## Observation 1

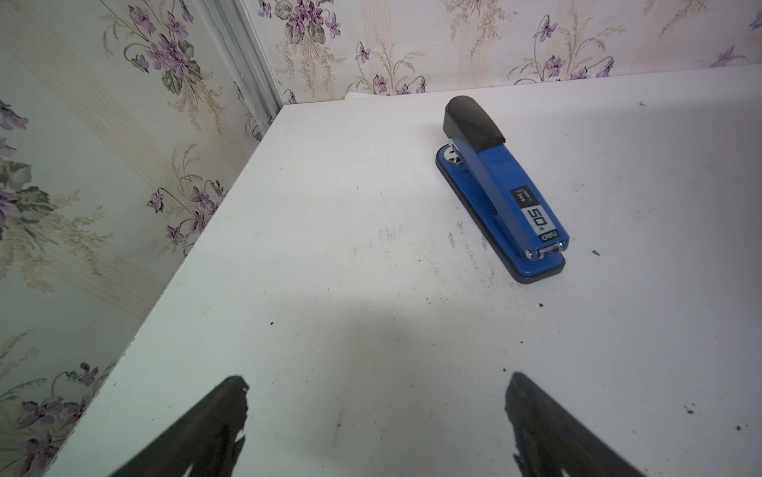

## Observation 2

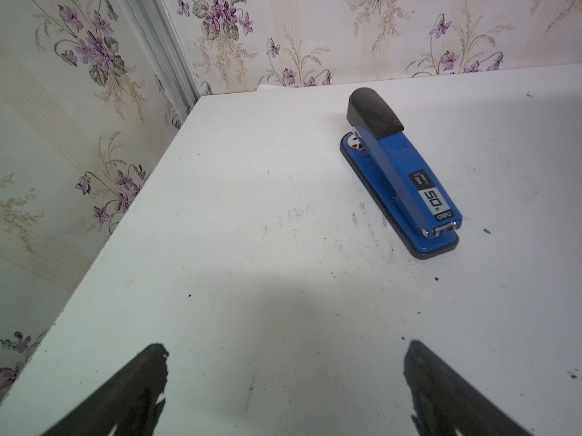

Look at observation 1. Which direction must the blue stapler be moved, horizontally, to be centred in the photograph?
Left.
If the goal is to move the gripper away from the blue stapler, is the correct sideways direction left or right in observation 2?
Left.
